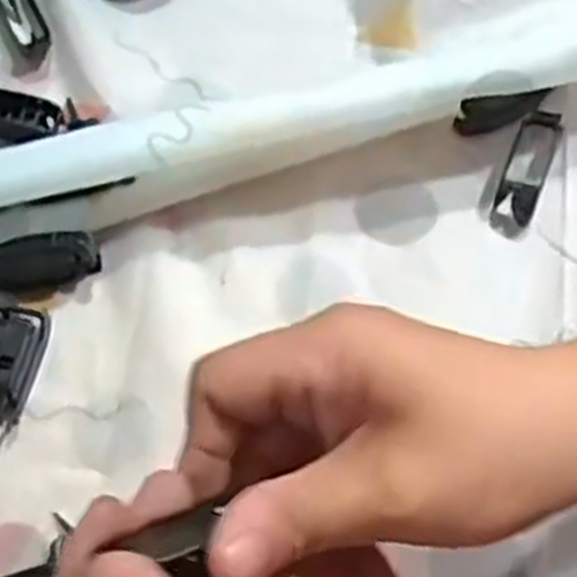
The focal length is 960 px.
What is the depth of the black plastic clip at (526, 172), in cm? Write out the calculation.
Edge pixels: (547, 111), (504, 231)
Real size ~ 5.2 cm
Apparent size = sqrt((547 - 504)**2 + (231 - 111)**2) = 127 px
Distance from the camera = focal length * real size / apparent size = 960 * 5.2 / 127 = 39.3 cm
